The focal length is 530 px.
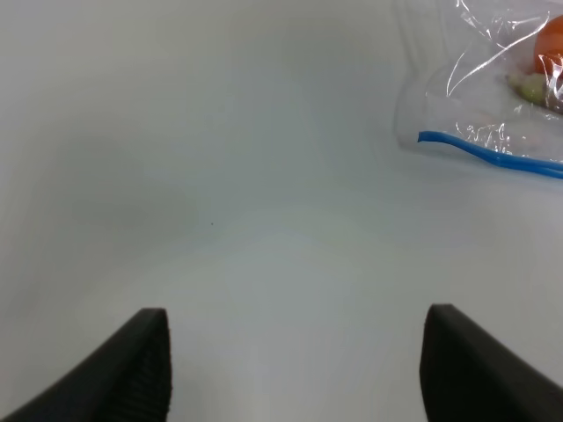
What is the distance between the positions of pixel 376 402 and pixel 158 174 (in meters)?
0.237

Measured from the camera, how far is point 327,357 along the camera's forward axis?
36.8cm

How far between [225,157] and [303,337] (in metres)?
0.164

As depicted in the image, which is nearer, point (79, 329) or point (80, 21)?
point (79, 329)

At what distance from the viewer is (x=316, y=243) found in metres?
0.414

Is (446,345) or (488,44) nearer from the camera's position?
(446,345)

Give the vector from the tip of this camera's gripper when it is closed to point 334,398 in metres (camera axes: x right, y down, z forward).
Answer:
(0.029, 0.091, 0.230)

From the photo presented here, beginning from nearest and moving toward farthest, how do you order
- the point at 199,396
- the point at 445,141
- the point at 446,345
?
the point at 446,345 → the point at 199,396 → the point at 445,141

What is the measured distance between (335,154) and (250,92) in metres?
0.099

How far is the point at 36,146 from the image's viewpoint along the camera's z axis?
0.428 metres

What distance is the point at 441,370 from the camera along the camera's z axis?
111 mm

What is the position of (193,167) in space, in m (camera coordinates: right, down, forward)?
(-0.076, -0.039, 0.437)

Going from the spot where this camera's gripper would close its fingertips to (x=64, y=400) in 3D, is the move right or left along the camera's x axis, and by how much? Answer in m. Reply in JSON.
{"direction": "left", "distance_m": 0.038}

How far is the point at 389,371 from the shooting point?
0.368 metres

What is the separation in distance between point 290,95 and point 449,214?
0.584ft

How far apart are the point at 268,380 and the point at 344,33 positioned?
36.0 cm

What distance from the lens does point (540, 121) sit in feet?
1.712

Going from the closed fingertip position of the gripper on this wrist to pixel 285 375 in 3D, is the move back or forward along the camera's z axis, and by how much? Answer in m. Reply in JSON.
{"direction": "forward", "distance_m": 0.234}

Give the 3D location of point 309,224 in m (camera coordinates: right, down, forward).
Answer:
(0.018, 0.008, 0.422)

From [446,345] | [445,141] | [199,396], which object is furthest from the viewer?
[445,141]

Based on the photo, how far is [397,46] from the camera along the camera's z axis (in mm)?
550

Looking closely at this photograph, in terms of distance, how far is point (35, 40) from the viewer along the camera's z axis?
19.18 inches

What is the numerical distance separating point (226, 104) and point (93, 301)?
207mm

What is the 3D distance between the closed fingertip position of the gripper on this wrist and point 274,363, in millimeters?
248

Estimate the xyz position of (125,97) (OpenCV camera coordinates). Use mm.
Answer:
(-140, -102, 466)

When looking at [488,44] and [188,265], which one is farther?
[488,44]

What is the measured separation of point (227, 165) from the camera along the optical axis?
1.450ft
